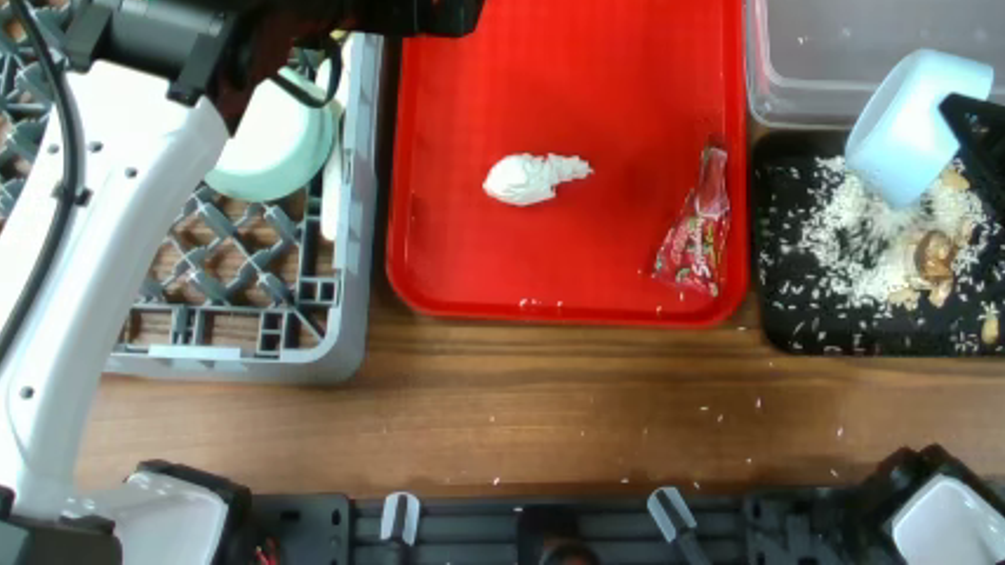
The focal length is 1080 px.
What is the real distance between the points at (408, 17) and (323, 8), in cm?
5.6
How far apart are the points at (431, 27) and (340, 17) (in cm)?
6.0
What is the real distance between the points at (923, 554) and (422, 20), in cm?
42.1
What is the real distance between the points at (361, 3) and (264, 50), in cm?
12.0
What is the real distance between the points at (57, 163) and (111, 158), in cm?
2.2
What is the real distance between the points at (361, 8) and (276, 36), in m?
0.109
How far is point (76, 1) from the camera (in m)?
0.481
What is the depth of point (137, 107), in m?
0.447
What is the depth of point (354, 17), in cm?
60.9
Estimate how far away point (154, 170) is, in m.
0.442
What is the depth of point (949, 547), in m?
0.592
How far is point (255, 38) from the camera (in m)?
0.478
